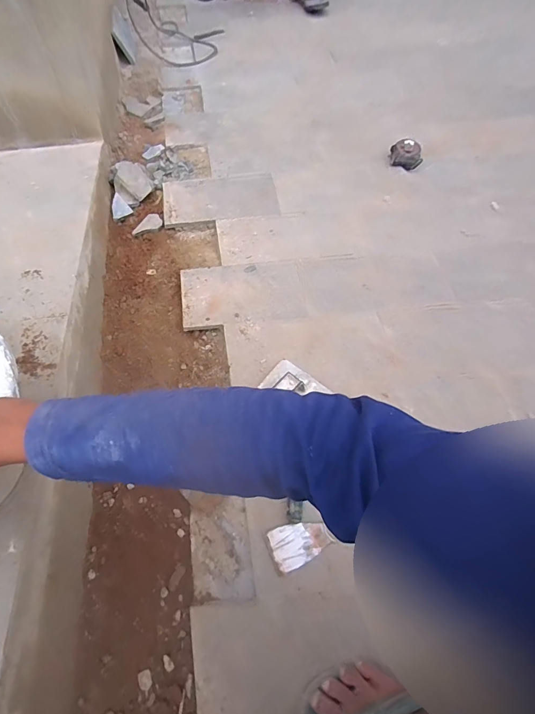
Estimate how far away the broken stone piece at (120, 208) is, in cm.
94.3
